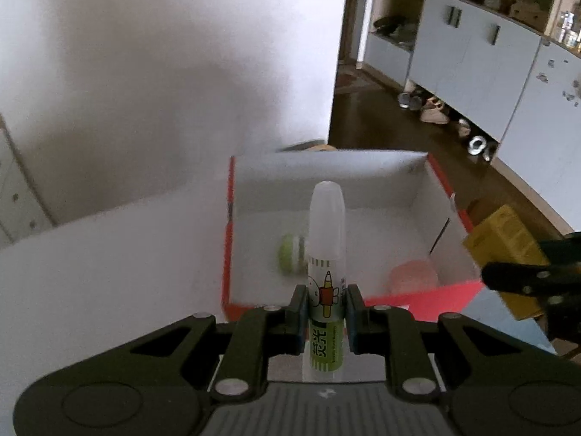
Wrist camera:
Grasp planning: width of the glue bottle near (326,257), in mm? 15 mm
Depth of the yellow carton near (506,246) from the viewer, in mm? 156 mm
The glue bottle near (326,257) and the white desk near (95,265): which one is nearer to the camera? The glue bottle
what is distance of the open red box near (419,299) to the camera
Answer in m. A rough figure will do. 0.29 m
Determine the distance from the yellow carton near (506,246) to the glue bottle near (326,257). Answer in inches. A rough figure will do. 4 in
